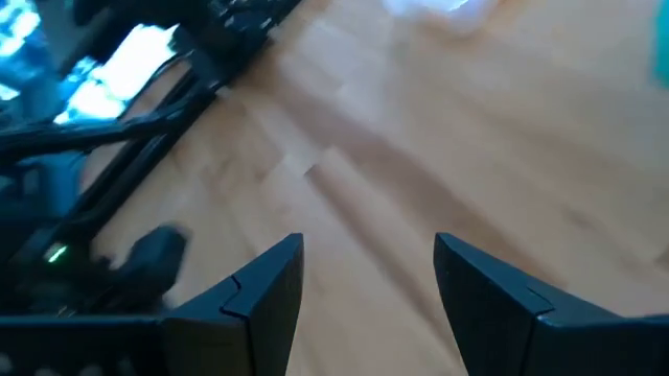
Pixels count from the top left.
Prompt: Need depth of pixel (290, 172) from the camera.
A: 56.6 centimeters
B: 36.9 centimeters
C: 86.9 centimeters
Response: B

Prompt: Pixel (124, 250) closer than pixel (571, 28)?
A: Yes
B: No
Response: B

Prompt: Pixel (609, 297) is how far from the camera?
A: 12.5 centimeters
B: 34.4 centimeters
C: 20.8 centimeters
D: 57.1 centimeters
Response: C

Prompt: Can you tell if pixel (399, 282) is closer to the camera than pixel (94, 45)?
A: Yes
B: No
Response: A

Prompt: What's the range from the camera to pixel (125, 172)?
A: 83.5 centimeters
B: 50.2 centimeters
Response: B

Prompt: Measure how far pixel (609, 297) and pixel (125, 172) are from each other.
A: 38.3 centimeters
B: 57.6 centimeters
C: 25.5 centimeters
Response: B

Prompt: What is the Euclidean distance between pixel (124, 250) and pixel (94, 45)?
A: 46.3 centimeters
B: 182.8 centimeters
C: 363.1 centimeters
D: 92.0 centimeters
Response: A

